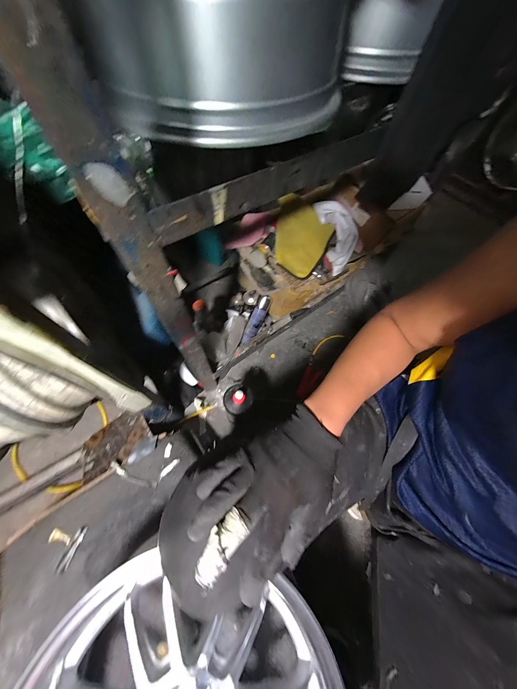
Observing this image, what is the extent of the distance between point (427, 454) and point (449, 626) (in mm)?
182

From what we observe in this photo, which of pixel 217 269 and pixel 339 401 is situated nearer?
pixel 339 401

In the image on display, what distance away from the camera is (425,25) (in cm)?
47.0

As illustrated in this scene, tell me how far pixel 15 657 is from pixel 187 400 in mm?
555

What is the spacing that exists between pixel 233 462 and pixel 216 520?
5.4 cm

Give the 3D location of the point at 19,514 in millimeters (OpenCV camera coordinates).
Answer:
(-719, 512, 662)

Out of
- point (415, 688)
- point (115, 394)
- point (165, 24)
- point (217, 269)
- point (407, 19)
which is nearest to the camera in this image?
point (415, 688)

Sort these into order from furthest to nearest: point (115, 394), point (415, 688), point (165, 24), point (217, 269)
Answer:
1. point (217, 269)
2. point (115, 394)
3. point (165, 24)
4. point (415, 688)

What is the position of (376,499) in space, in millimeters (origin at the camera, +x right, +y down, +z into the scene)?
(201, 264, 375)

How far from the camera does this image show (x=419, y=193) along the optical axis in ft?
2.03

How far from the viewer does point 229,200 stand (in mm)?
287

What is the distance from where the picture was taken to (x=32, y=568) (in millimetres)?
468

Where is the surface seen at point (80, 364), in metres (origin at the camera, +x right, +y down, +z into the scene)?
(-0.239, 0.027, 0.294)

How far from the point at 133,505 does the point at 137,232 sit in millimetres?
576

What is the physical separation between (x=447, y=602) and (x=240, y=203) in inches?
22.54

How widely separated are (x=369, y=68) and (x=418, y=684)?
3.335 feet

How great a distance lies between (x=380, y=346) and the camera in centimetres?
31.7

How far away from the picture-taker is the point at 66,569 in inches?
17.31

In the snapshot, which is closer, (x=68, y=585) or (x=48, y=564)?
(x=68, y=585)

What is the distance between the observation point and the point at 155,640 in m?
0.30

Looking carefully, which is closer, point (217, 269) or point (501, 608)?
point (501, 608)

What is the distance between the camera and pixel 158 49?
0.923ft

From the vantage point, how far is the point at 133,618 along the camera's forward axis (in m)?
0.30
